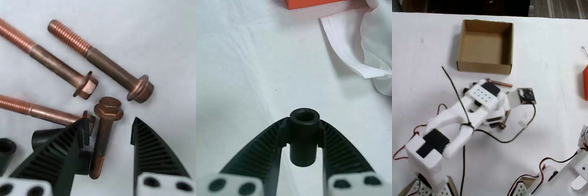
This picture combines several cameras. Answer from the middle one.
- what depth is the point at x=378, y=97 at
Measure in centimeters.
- 25.9 centimeters from the camera.
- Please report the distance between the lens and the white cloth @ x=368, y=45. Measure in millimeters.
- Approximately 237 millimeters.
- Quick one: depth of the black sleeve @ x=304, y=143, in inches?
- Its depth is about 5.0 inches.
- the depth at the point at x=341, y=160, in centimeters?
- Maybe 9.0 centimeters.
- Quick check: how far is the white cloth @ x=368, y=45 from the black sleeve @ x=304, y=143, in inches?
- 6.9 inches or so.
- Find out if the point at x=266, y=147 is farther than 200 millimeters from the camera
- No.
